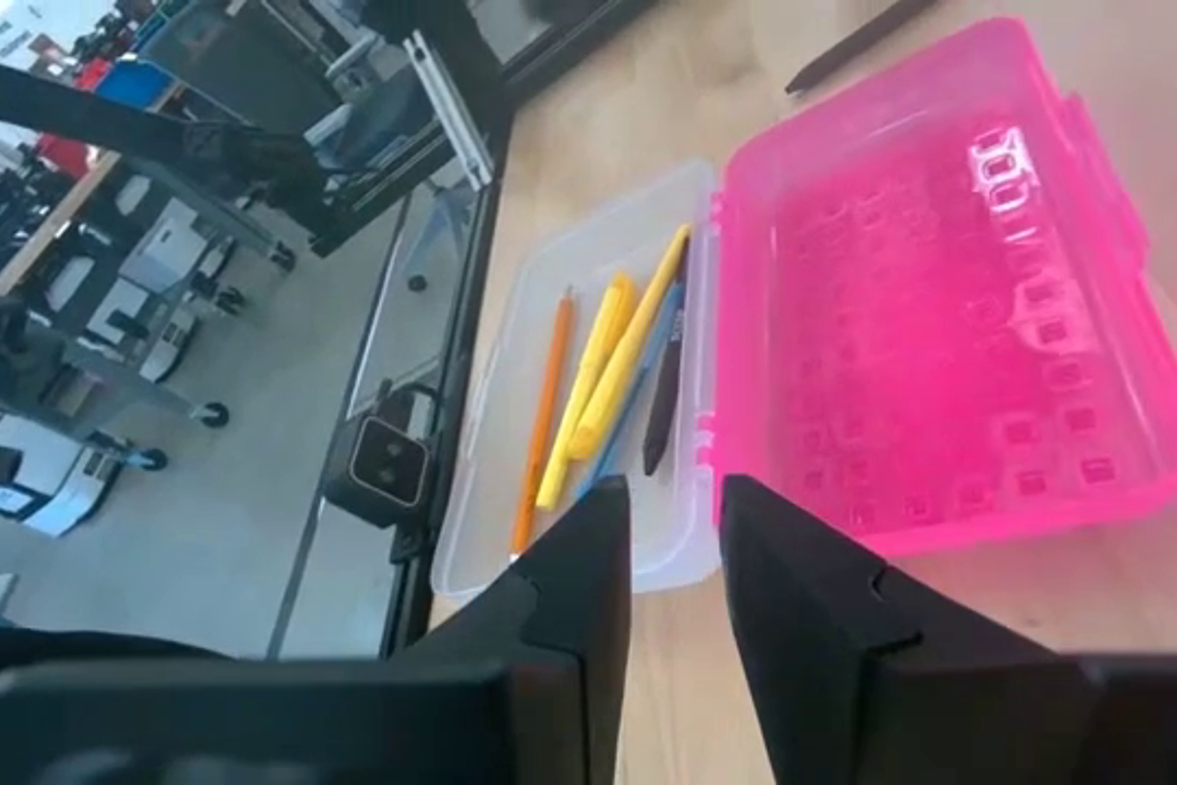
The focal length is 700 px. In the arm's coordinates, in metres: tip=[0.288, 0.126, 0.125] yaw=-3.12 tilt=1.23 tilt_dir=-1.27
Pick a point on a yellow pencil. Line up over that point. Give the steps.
Yellow pencil: at (596, 417)
Going straight down, the gripper lands at: (967, 734)
Gap right in the image ~ -0.114 m
Gap up in the image ~ 0.157 m
Image right, in the arm's axes = (cos(yaw), sin(yaw)) = (cos(-3.12), sin(-3.12)) = (-1.000, -0.022)
Image up, in the arm's axes = (-sin(yaw), cos(yaw)) = (0.022, -1.000)
Move = gap right * image right + gap up * image up = -0.114 * (-1.000, -0.022) + 0.157 * (0.022, -1.000) = (0.117, -0.154) m
New position = tip + move = (0.288, 0.126) + (0.117, -0.154) = (0.405, -0.028) m
Distance to move = sqrt(0.117**2 + (-0.154)**2) = 0.193 m
Lined up before the move (within 0.02 m)? 0.193 >= 0.02, so no
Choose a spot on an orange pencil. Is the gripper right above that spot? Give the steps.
Orange pencil: at (567, 297)
Going straight down, the gripper lands at: (967, 734)
Gap right in the image ~ -0.141 m
Gap up in the image ~ 0.270 m
Image right, in the arm's axes = (cos(yaw), sin(yaw)) = (cos(-3.12), sin(-3.12)) = (-1.000, -0.022)
Image up, in the arm's axes = (-sin(yaw), cos(yaw)) = (0.022, -1.000)
Move = gap right * image right + gap up * image up = -0.141 * (-1.000, -0.022) + 0.270 * (0.022, -1.000) = (0.147, -0.267) m
New position = tip + move = (0.288, 0.126) + (0.147, -0.267) = (0.435, -0.141) m
Distance to move = sqrt(0.147**2 + (-0.267)**2) = 0.305 m
Lined up (within 0.02 m)? 0.305 >= 0.02, so no
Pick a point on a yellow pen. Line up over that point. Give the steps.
Yellow pen: at (620, 293)
Going straight down, the gripper lands at: (967, 734)
Gap right in the image ~ -0.098 m
Gap up in the image ~ 0.236 m
Image right, in the arm's axes = (cos(yaw), sin(yaw)) = (cos(-3.12), sin(-3.12)) = (-1.000, -0.022)
Image up, in the arm's axes = (-sin(yaw), cos(yaw)) = (0.022, -1.000)
Move = gap right * image right + gap up * image up = -0.098 * (-1.000, -0.022) + 0.236 * (0.022, -1.000) = (0.103, -0.234) m
New position = tip + move = (0.288, 0.126) + (0.103, -0.234) = (0.391, -0.108) m
Distance to move = sqrt(0.103**2 + (-0.234)**2) = 0.256 m
Lined up before the move (within 0.02 m)? 0.256 >= 0.02, so no
